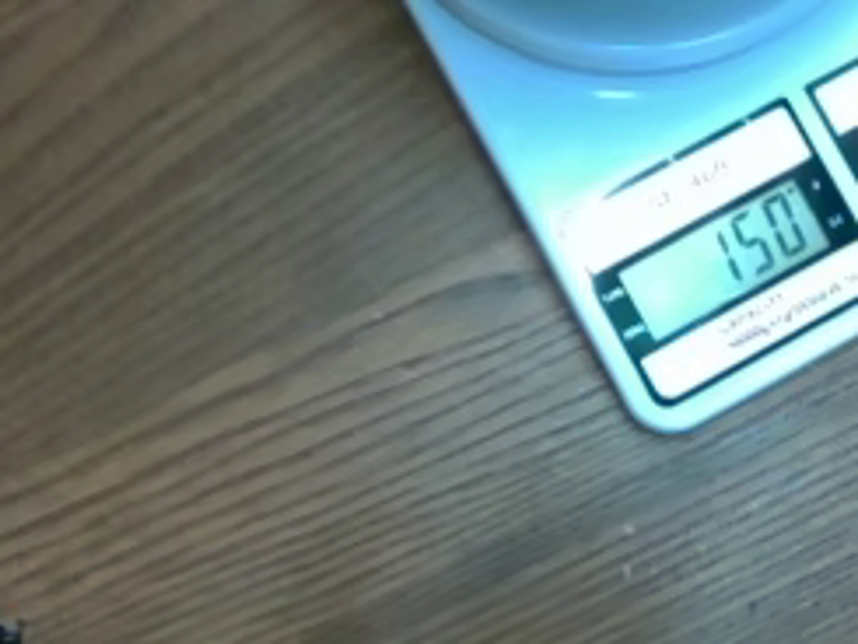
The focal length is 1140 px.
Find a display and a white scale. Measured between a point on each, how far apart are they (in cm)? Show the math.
Display: at (754, 243), depth ≈ 29.2 cm
White scale: at (793, 138), depth ≈ 29.5 cm
Difference in the image plane ≈ 2.9 cm
Depth difference = 29.5 - 29.2 = 0.3 cm
Straight-line distance = √(difference in the image plane² + depth difference²) = √(2.9² + 0.3²) = 2.9 cm
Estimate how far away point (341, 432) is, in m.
0.30
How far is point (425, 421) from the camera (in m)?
0.30
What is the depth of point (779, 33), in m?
0.29
